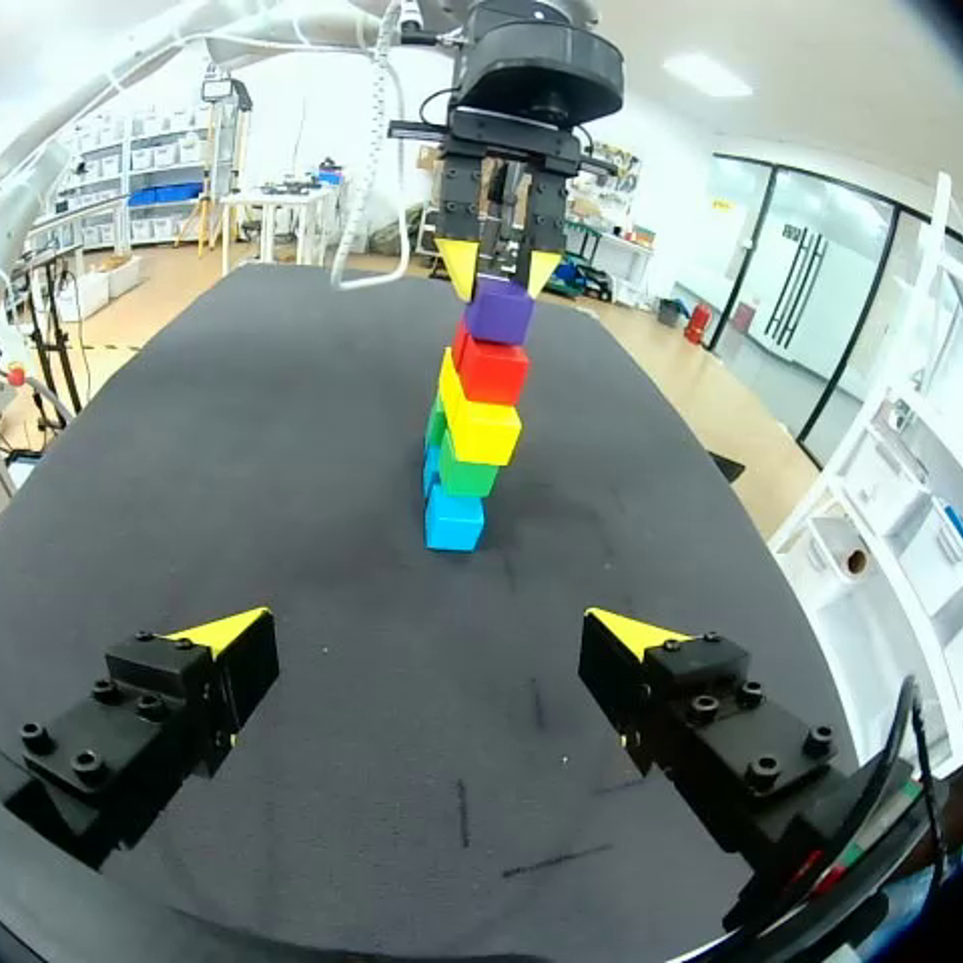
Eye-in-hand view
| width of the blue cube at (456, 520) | 35 millimetres. |
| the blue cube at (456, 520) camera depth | 252 millimetres. |
